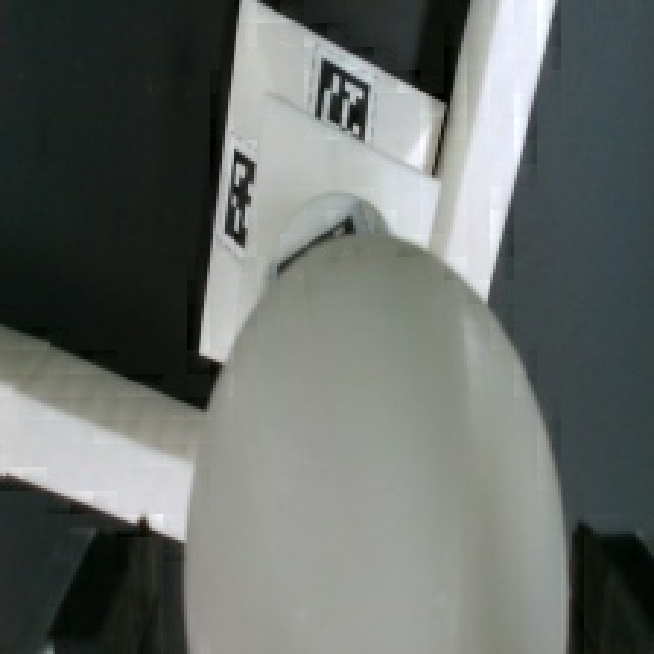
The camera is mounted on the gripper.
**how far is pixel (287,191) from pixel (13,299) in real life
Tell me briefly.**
Around 0.135 metres, point to point.

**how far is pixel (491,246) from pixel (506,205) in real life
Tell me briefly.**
Around 0.010 metres, point to point.

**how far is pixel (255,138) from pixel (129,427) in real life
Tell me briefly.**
Around 0.081 metres, point to point.

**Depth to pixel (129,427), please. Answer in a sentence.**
It's roughly 0.182 metres from the lens.

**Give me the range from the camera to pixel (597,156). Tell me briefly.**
Around 0.209 metres.

